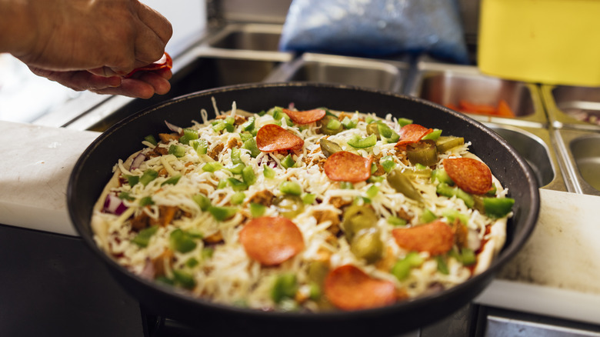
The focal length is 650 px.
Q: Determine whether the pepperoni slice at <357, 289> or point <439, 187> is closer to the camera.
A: the pepperoni slice at <357, 289>
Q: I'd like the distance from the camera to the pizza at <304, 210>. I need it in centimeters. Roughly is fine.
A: ~48 centimeters
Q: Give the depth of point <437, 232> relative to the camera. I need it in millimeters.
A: ~448 millimeters
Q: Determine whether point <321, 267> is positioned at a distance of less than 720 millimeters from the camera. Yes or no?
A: yes
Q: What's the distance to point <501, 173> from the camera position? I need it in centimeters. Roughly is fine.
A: ~52 centimeters
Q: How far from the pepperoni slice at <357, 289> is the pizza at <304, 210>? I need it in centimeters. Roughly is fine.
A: ~9 centimeters
